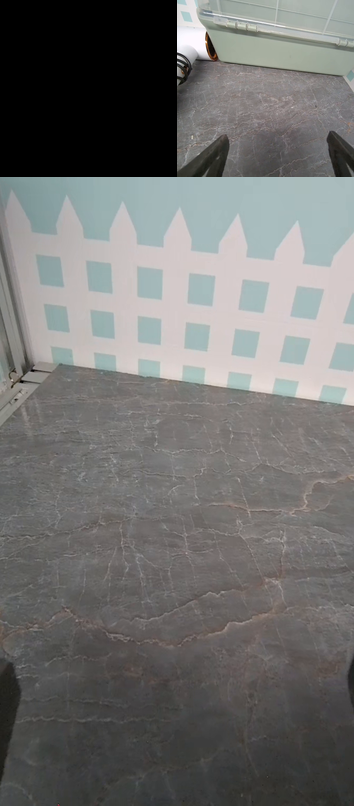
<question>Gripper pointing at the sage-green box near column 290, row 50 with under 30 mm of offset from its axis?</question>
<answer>No</answer>
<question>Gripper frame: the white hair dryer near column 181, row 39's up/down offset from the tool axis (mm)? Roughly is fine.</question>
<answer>You need 74 mm up.</answer>
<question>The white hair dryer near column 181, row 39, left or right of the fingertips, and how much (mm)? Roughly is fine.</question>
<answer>Something like 218 mm to the left.</answer>
